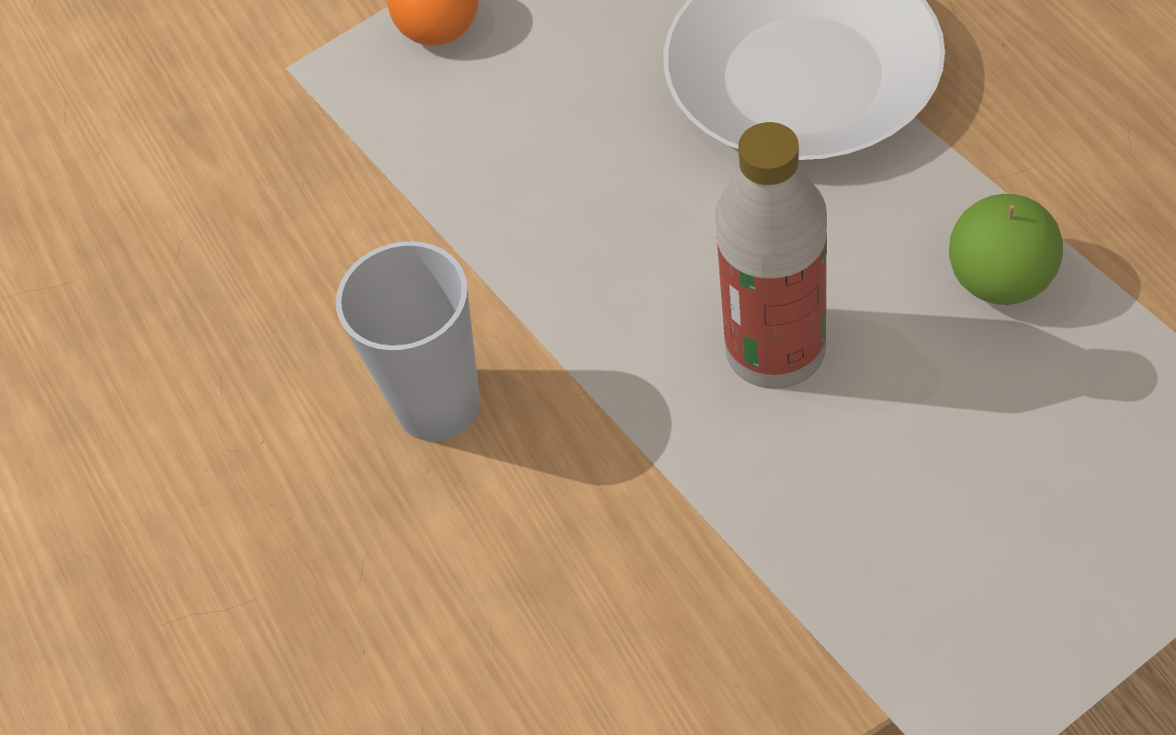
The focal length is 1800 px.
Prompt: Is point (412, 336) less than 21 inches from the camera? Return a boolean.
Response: false

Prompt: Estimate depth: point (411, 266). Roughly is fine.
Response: 39 inches

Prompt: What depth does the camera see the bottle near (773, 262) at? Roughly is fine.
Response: 37 inches

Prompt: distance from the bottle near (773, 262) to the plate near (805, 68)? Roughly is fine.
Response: 11 inches

